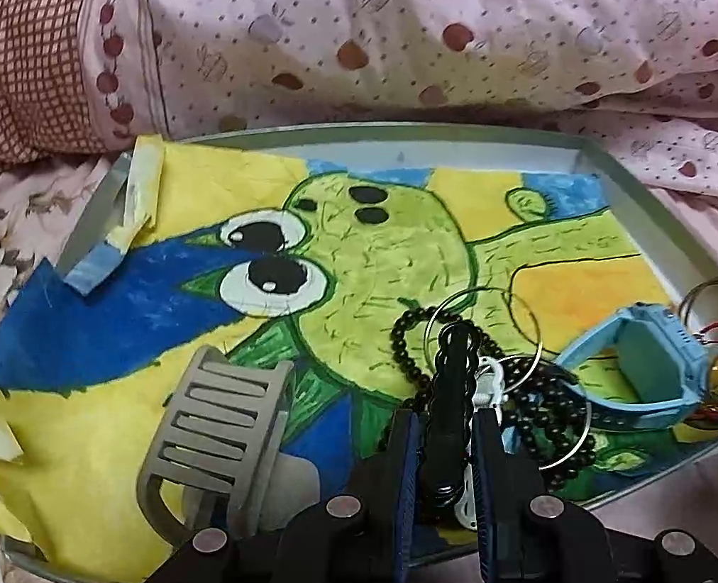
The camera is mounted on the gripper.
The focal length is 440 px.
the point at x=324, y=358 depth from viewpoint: 7 in.
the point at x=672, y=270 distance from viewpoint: 9 in.
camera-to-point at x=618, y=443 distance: 6 in.
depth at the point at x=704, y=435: 5 in.
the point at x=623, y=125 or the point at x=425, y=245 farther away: The point at x=623, y=125.
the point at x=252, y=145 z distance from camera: 11 in.
